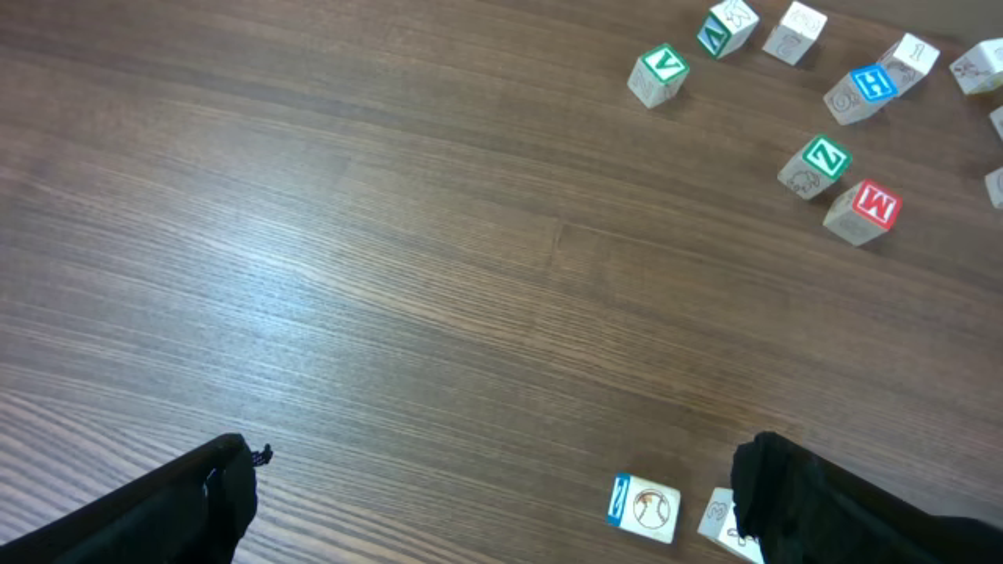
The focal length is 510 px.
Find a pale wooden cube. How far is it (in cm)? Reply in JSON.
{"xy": [643, 511], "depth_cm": 28.4}
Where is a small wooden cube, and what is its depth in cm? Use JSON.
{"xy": [862, 213], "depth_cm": 35.4}
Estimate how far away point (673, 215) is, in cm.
37.8
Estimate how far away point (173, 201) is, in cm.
35.5
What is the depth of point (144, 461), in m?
0.30
